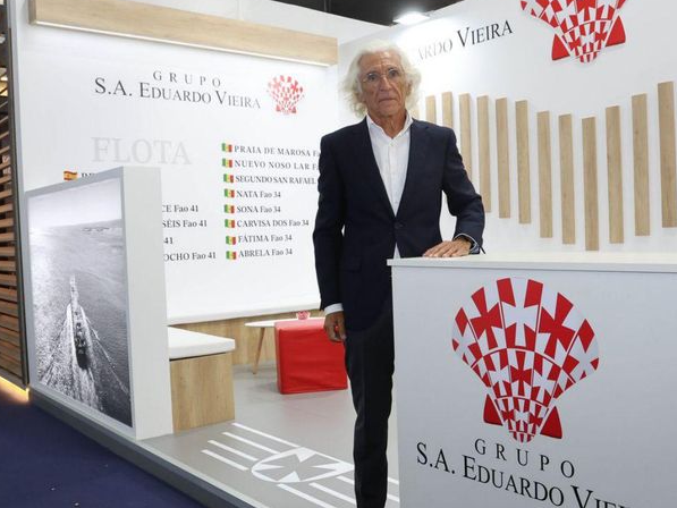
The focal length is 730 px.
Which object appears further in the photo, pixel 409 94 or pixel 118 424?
pixel 118 424

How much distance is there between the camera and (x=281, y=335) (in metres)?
4.96

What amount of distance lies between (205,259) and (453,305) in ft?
15.2

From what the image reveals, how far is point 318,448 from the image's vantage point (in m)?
3.64

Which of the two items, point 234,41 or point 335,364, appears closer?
point 335,364

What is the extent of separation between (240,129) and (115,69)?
3.71 feet

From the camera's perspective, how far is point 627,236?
476cm

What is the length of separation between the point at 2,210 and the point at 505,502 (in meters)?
4.93

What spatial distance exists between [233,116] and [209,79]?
0.35 m

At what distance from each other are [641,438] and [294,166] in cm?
562

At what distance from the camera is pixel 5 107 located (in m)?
5.50

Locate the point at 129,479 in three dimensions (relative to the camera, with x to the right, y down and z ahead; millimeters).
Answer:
(-981, 1064, 3537)

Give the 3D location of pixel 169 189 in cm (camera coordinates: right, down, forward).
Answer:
(-134, -51, 598)

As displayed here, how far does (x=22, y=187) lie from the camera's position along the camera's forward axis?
5276 millimetres

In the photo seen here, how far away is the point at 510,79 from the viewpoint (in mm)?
5500

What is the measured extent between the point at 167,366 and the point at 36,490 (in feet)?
2.77

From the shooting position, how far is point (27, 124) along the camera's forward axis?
5.33 meters

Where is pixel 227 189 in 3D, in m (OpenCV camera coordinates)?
(-0.93, -0.54, 6.31)

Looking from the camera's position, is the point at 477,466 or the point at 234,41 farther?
the point at 234,41

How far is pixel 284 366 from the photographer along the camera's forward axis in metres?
4.97

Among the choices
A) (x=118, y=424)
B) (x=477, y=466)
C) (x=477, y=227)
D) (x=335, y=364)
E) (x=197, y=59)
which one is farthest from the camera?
(x=197, y=59)

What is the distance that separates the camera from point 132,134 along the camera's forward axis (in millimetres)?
5822

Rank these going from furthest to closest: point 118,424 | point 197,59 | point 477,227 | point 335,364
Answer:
point 197,59, point 335,364, point 118,424, point 477,227
